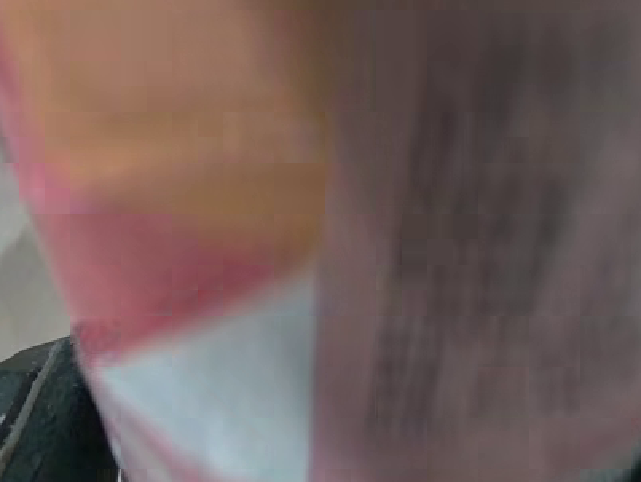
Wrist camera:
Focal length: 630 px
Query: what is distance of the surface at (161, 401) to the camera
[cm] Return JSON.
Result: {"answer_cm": 5}
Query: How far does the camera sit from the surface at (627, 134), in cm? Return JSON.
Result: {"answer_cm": 5}
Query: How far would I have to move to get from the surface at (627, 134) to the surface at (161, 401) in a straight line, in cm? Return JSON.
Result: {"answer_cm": 4}
